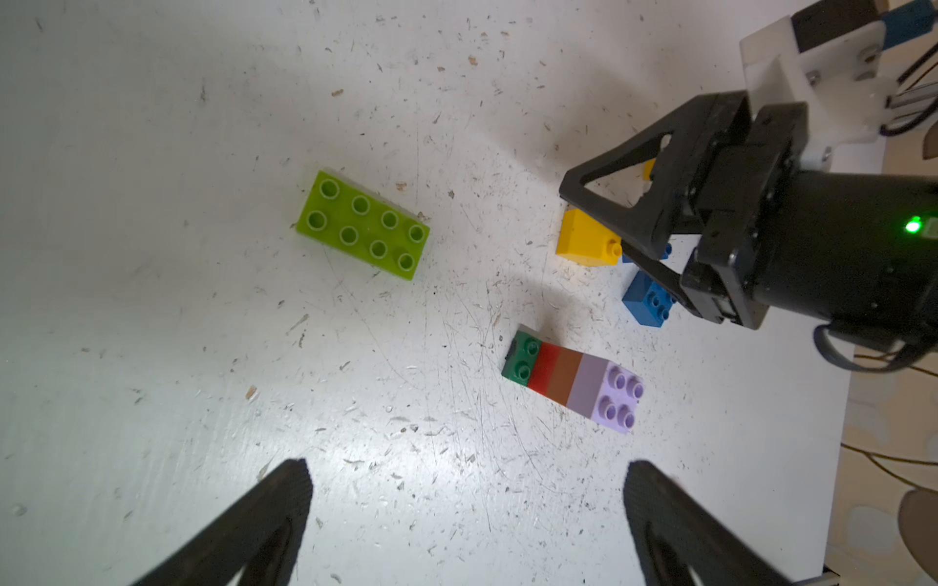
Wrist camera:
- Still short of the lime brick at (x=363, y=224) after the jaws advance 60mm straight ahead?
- Yes.
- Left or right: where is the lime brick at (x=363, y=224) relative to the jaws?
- From what I can see, left.
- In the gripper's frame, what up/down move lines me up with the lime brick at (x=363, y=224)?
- Shift 41mm up.
